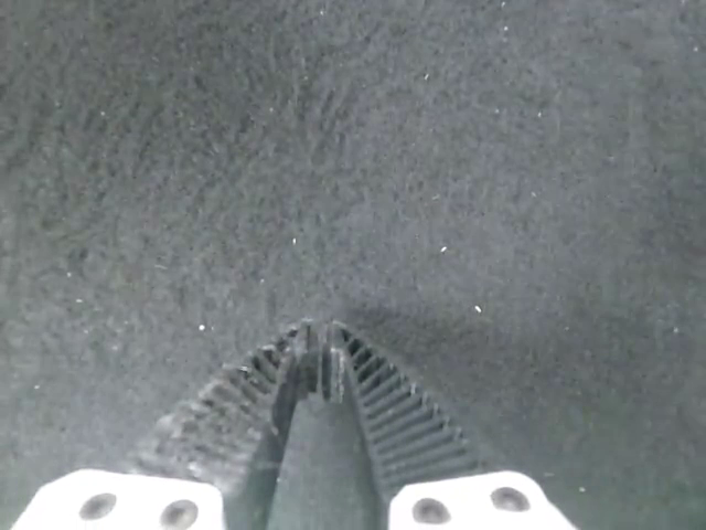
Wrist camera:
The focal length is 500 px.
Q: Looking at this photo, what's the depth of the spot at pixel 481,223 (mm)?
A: 137 millimetres
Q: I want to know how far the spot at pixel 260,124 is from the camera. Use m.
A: 0.137 metres
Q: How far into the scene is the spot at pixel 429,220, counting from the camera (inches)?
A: 5.4 inches
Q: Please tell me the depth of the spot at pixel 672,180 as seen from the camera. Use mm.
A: 139 millimetres
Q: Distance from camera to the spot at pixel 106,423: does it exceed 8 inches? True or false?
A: false
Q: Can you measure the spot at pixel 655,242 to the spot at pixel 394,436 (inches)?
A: 3.8 inches
